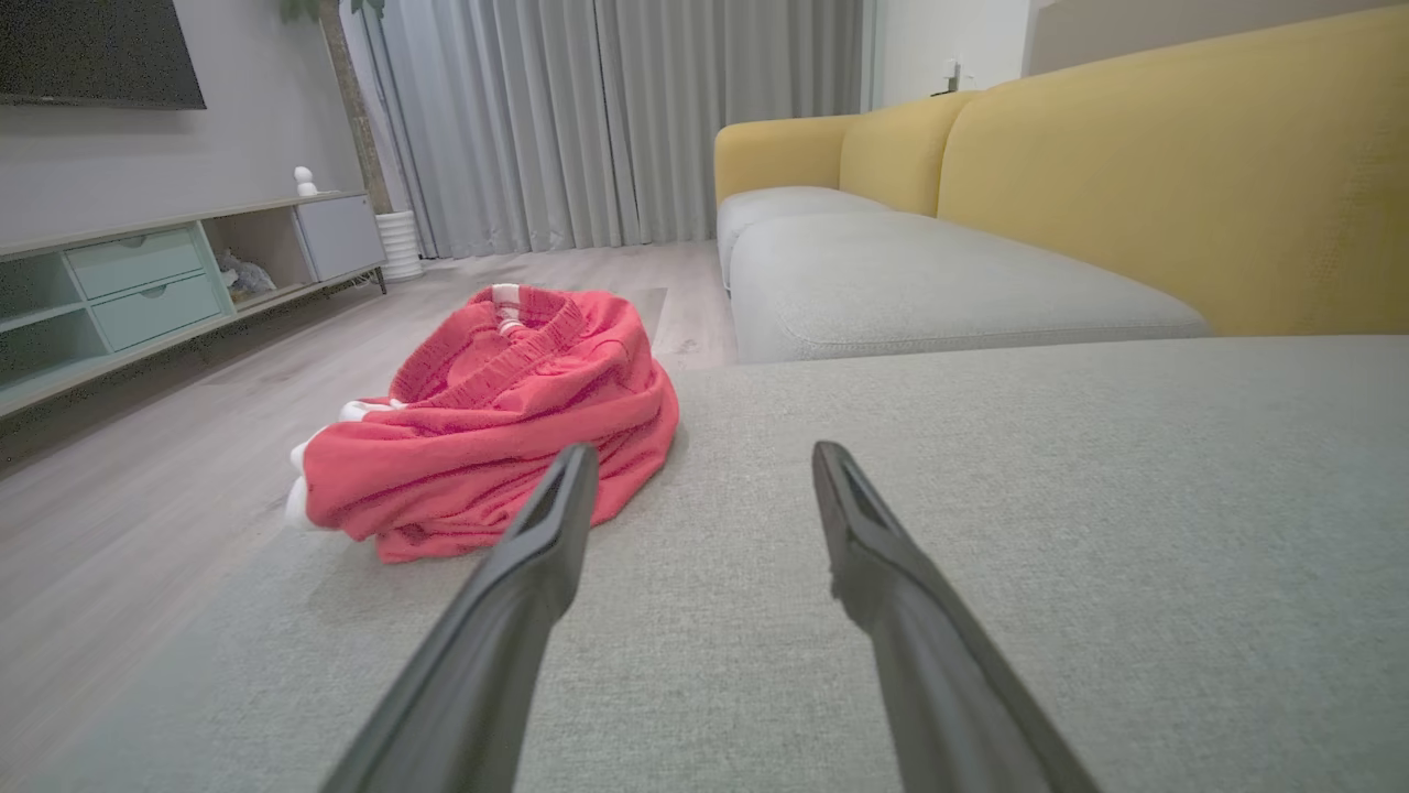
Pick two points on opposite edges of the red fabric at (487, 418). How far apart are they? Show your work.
Actual size ~ 19.0 cm
Opposite edges: (303, 458), (668, 379)
Apparent size = sqrt((668 - 303)**2 + (458 - 379)**2) = 373 px
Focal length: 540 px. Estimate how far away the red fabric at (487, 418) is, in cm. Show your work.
Depth = focal length * actual size / apparent size = 540 * 19.0 / 373 = 27.5 cm
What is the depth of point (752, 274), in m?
1.119
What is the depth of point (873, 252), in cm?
94.9
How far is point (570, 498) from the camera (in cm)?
8.9
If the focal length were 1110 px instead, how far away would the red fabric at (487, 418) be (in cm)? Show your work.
Depth = focal length * actual size / apparent size = 1110 * 19.0 / 373 = 56.5 cm
